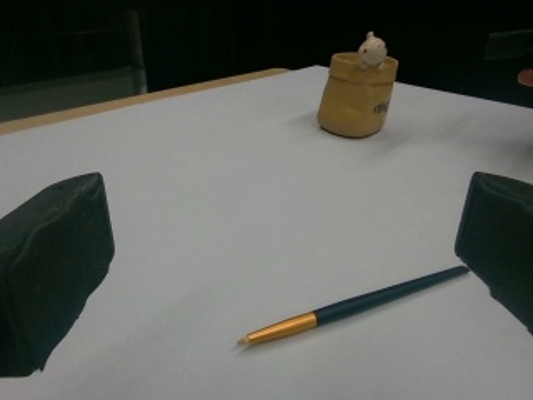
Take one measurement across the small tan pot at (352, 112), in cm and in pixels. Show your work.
Real span ≈ 7.3 cm
Edges: (324, 86), (389, 102)
Span in pixels = √((389 - 324)² + (102 - 86)²) = 67 px
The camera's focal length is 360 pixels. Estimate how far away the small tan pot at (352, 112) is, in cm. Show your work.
Distance = focal length · real span / span in pixels = 360 · 7.3 / 67 = 39.2 cm
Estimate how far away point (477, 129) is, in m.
0.453
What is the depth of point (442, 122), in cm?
46.8
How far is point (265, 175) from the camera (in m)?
0.321
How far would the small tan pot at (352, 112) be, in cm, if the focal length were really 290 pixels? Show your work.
Distance = focal length · real span / span in pixels = 290 · 7.3 / 67 = 31.6 cm
